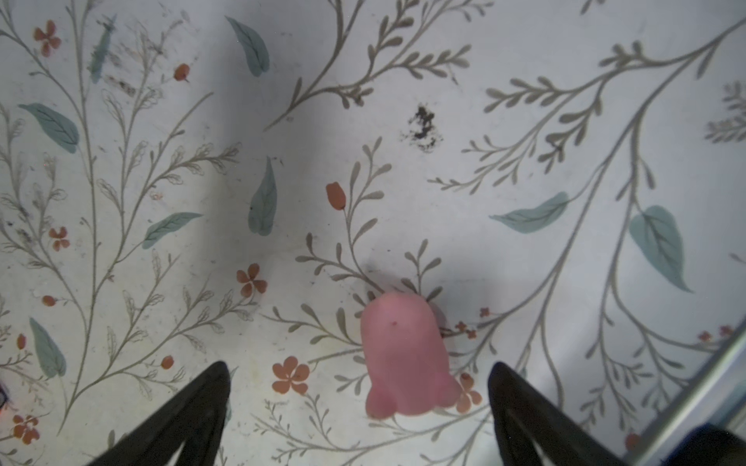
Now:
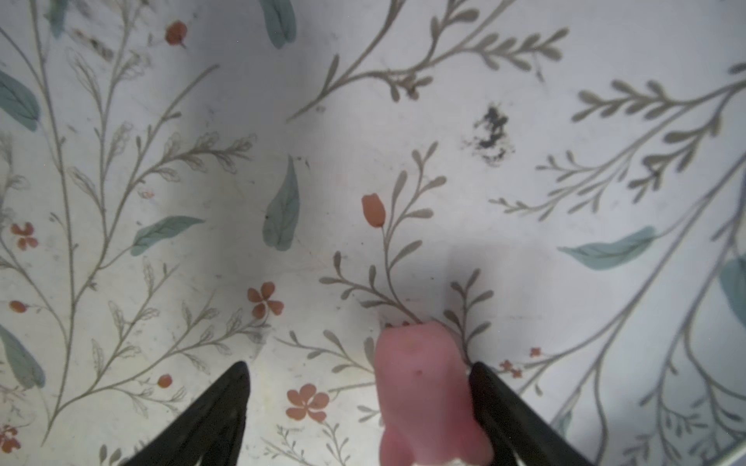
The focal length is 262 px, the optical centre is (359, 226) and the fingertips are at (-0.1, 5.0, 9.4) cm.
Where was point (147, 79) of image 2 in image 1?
[159, 107]
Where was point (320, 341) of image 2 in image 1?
[299, 315]
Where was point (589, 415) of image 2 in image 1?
[542, 371]
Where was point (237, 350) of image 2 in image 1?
[229, 328]
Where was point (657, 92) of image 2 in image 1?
[547, 85]
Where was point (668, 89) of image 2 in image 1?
[555, 82]
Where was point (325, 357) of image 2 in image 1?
[303, 329]
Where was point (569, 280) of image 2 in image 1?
[503, 244]
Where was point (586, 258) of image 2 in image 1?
[515, 223]
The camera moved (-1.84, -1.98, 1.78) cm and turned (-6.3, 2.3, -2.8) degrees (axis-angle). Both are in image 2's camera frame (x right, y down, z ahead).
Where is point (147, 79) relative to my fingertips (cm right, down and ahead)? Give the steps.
In image 1: (159, 107)
Lens distortion: small
Corrected for the turn = (159, 107) rotated by (6.3, -2.3, 2.8) degrees = (136, 54)
Parallax in y = 54 − 79 = -25 px
Pixels from centre = 54 − 226 = -172 px
Depth = (focal length × move down − pixels from centre × move ahead) / parallax = (262 × (-1.98) − (-172) × 1.78) / (-25) = (-518.76 − (-306.16)) / (-25) = -212.6 / (-25) = 8.5 cm
Right of the camera ≈ -6.9 cm
Down from the camera ≈ -4.5 cm
From the fingertips = (right, down, depth) − fingertips = (-6.9, -4.5, 8.5) − (-0.1, 5.0, 9.4) = (-6.8, -9.5, -0.9) cm
If I closed now, would that point be between the fingertips? no
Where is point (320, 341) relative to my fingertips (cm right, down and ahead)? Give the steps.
In image 1: (299, 315)
Lens distortion: small
Corrected for the turn = (299, 315) rotated by (6.3, -2.3, 2.8) degrees = (286, 281)
Parallax in y = 281 − 341 = -60 px
Pixels from centre = 281 − 226 = 55 px
Depth = (focal length × move down − pixels from centre × move ahead) / parallax = (262 × (-1.98) − 55 × 1.78) / (-60) = (-518.76 − 97.9) / (-60) = -616.66 / (-60) = 10.3 cm
Right of the camera ≈ -1.5 cm
Down from the camera ≈ 4.2 cm
From the fingertips = (right, down, depth) − fingertips = (-1.5, 4.2, 10.3) − (-0.1, 5.0, 9.4) = (-1.4, -0.8, 0.9) cm
If I closed now, would that point be between the fingertips? maybe
